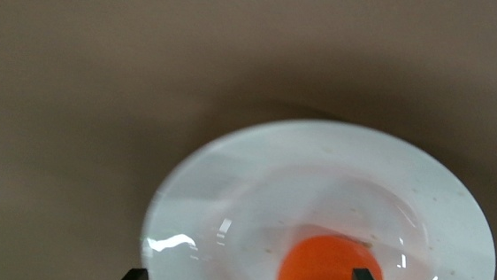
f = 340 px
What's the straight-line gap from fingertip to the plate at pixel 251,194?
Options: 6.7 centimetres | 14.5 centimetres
6.7 centimetres
